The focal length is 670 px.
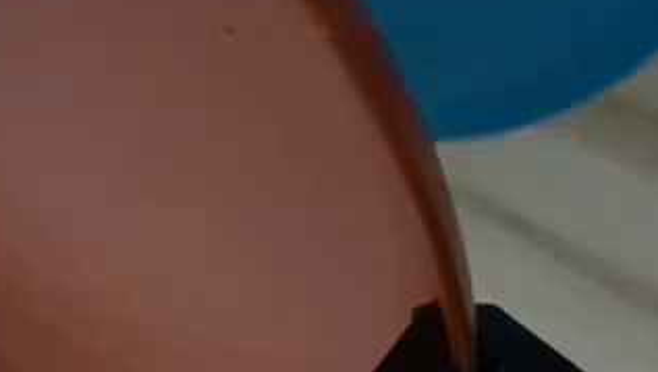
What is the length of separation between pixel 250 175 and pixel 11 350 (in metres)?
0.114

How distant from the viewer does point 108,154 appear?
0.142m

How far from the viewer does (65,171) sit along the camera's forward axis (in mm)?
152

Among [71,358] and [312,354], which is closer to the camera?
[312,354]

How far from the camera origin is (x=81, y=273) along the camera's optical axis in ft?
0.563

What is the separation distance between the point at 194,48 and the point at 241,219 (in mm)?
34

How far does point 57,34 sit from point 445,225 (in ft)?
0.268

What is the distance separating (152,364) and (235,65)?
9.8 centimetres

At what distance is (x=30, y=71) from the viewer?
0.139 meters

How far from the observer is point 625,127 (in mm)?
239

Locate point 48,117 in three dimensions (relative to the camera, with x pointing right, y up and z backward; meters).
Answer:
(-0.056, 0.014, -0.144)

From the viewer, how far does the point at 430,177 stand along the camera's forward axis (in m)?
0.087

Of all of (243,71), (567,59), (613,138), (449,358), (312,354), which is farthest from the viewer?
(613,138)

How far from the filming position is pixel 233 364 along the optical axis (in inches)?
6.20

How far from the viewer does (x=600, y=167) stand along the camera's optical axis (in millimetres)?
249

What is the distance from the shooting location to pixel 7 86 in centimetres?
14.5

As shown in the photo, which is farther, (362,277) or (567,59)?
(567,59)

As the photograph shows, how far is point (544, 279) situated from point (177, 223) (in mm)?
192

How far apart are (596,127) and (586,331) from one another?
0.097 m

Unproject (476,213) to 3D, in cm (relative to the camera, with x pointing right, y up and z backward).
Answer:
(6.4, -1.2, -28.4)

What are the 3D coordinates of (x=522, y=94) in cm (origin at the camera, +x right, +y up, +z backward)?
(5.4, 2.6, -18.4)

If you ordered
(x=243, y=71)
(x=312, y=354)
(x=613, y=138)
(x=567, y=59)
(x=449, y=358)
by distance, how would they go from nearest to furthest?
(x=449, y=358) < (x=243, y=71) < (x=312, y=354) < (x=567, y=59) < (x=613, y=138)

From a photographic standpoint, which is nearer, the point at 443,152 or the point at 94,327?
the point at 94,327
